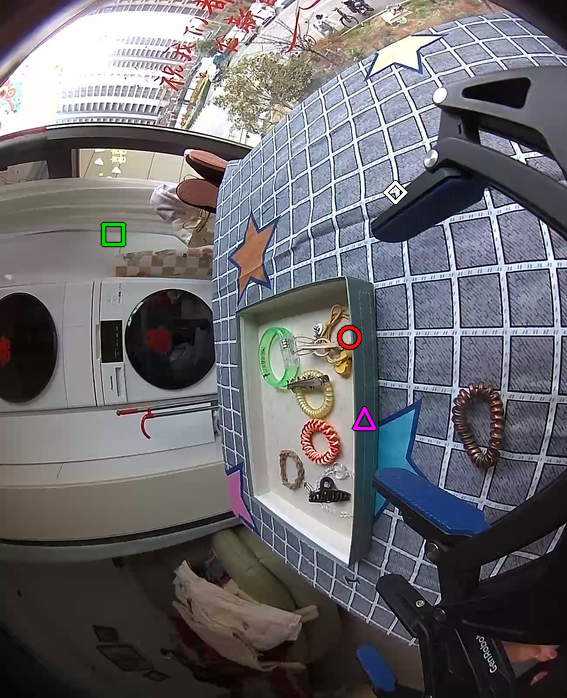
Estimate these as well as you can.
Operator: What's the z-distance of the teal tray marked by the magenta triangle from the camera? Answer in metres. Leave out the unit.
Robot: 0.214
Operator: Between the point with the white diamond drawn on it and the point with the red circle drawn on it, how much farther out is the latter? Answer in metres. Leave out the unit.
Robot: 0.059
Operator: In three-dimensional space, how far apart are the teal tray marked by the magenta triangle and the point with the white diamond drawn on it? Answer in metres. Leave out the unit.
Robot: 0.198
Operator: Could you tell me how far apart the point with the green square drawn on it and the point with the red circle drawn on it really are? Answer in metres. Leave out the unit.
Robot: 1.513
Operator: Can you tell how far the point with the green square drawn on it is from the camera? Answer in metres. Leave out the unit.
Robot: 1.104
